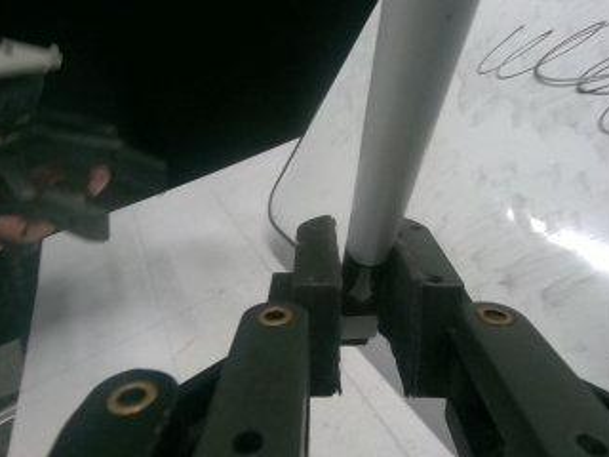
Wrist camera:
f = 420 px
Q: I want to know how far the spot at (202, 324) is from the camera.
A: Approx. 31.8 cm.
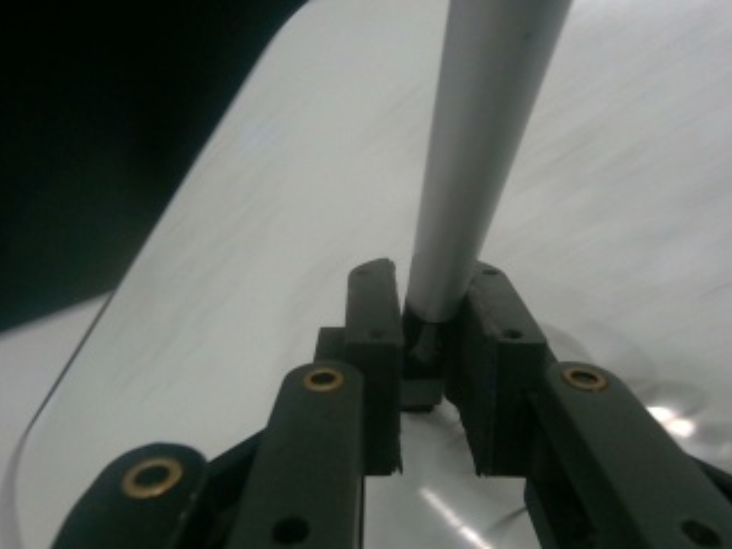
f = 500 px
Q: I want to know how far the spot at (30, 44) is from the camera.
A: Approx. 28.2 cm.
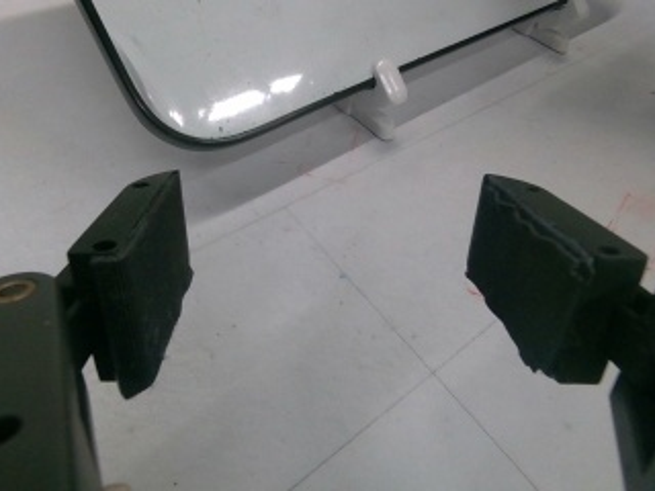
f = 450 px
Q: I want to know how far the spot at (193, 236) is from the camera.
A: Approx. 18.4 cm.
